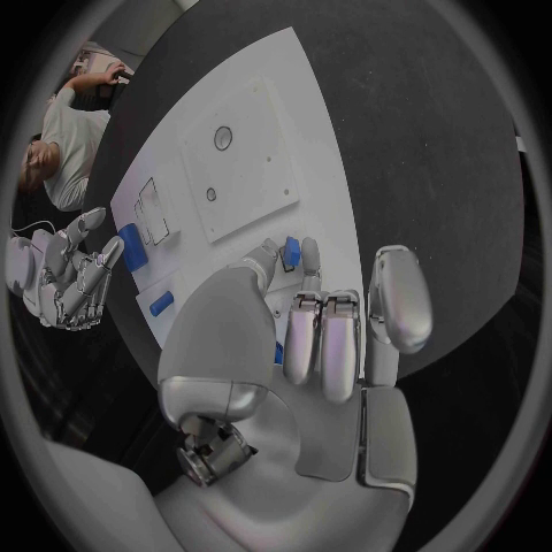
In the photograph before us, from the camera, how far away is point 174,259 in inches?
7.75

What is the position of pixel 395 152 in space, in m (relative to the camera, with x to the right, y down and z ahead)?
(0.119, -0.102, 0.114)

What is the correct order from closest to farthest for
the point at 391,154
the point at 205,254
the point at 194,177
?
the point at 391,154 → the point at 194,177 → the point at 205,254

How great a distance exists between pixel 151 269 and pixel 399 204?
1.168 ft

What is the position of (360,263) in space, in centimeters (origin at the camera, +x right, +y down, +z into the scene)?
(8.6, -1.1, 15.2)

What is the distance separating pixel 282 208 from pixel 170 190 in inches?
5.90

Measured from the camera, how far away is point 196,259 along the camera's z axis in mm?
189

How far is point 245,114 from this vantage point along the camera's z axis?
0.398 ft

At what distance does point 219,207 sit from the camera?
0.509 feet

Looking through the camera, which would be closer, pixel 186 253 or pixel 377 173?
pixel 377 173

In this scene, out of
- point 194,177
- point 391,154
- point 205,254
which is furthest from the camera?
point 205,254

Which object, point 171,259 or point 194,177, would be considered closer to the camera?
point 194,177

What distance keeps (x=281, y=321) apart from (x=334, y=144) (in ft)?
0.55

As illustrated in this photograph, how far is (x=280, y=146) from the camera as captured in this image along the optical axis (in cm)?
12.8

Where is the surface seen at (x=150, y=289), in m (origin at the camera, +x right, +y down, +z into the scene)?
(-0.220, 0.017, 0.217)

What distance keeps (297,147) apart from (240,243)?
0.324 feet

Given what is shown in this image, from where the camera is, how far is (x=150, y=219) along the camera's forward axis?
0.17m

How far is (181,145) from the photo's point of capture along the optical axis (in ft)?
0.46

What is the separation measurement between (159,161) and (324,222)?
0.730 ft

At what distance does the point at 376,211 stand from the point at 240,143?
14.7cm

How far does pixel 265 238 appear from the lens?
0.532 ft

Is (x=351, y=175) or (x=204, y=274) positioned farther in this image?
(x=204, y=274)

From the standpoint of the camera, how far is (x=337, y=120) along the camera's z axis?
118mm
